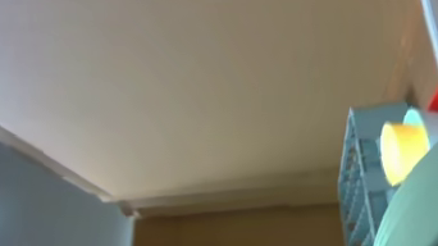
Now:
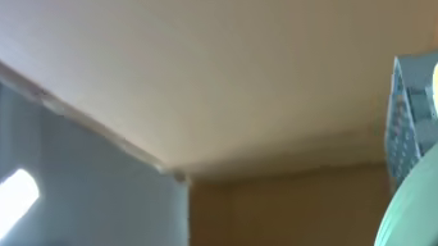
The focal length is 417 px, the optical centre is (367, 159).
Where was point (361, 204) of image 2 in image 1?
[313, 244]
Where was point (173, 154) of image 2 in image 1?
[121, 186]
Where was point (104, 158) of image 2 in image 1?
[44, 184]
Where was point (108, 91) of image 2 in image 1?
[57, 123]
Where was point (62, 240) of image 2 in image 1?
out of view
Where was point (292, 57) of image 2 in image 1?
[251, 100]
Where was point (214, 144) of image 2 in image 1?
[166, 179]
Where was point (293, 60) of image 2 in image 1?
[252, 104]
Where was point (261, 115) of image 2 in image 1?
[217, 153]
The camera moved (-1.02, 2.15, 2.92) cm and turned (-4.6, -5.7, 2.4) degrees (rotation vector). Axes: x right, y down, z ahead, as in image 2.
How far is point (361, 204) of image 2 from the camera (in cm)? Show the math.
Same point in image 1: (313, 244)
Lens distortion: small
With the camera's turn undone = (313, 244) rotated by (4.6, 5.7, -2.4) degrees = (358, 210)
Disparity in y = 210 - 204 = 6 px, too small to triangulate
Depth by eye ≈ 117.4 cm
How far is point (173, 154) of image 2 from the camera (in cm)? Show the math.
Same point in image 1: (121, 186)
Lens distortion: small
With the camera's turn undone = (121, 186) rotated by (4.6, 5.7, -2.4) degrees = (175, 161)
Disparity in y = 161 - 154 = 7 px, too small to triangulate
Depth by eye ≈ 108.7 cm
